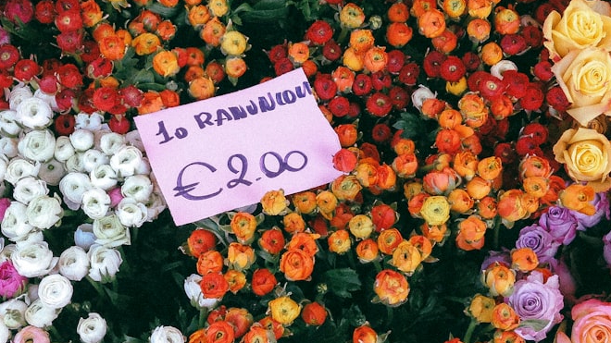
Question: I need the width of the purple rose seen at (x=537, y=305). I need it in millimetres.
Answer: Roughly 52 millimetres.

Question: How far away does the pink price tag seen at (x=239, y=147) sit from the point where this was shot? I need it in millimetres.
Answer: Roughly 758 millimetres.

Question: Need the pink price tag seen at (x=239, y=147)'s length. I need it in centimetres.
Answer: Roughly 15.7 centimetres.

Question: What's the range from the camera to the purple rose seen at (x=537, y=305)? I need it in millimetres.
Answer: Roughly 662 millimetres.

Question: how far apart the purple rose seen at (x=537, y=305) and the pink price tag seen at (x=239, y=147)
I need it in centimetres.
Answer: Roughly 28.1 centimetres.

